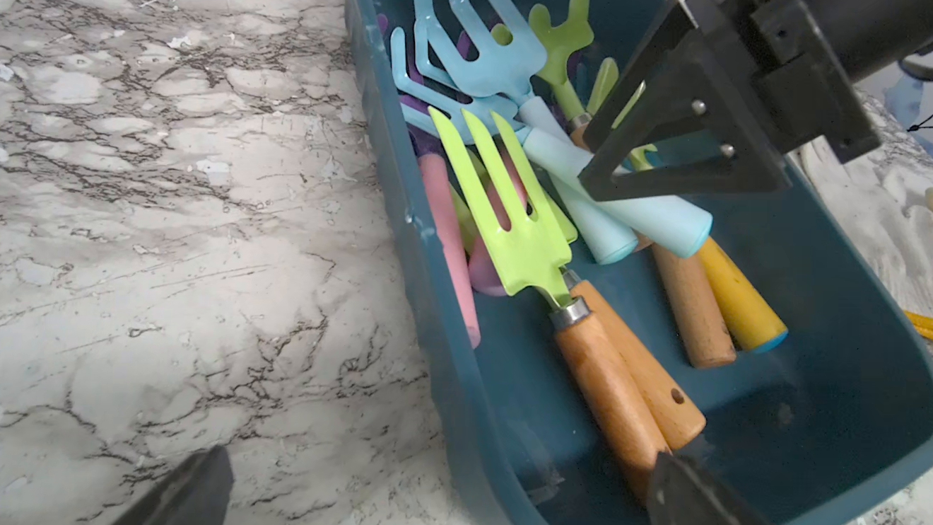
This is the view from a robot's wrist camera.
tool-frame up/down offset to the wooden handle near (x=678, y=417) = down: 81 mm
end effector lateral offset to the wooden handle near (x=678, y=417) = right: 103 mm
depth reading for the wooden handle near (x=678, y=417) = 204 mm
